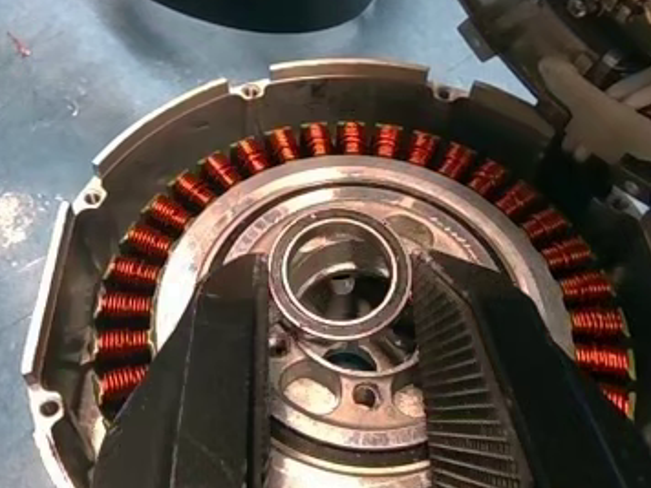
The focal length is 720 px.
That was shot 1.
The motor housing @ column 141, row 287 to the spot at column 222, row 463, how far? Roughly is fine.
About 0.05 m.
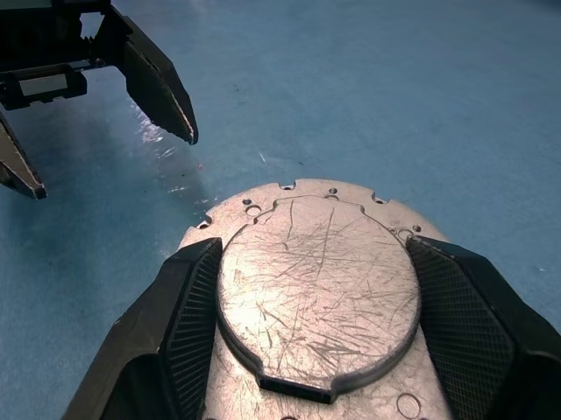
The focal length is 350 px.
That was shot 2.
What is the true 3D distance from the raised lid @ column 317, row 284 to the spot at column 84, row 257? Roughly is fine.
About 0.12 m.
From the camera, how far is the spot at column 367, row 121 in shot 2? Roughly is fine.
About 0.24 m.
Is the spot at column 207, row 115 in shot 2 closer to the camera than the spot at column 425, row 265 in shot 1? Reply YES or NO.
NO.
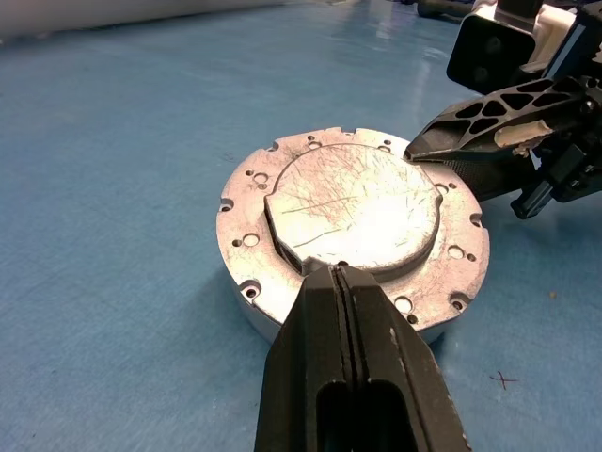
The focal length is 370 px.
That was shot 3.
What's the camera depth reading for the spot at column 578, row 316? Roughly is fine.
About 0.16 m.
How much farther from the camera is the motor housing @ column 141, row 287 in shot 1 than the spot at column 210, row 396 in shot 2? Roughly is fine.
0.04 m.
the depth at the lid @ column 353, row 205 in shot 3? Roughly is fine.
About 0.13 m.
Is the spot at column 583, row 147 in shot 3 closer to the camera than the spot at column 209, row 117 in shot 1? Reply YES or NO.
NO.
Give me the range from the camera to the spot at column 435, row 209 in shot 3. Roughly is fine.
About 0.13 m.
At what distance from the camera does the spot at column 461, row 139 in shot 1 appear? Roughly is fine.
About 0.14 m.
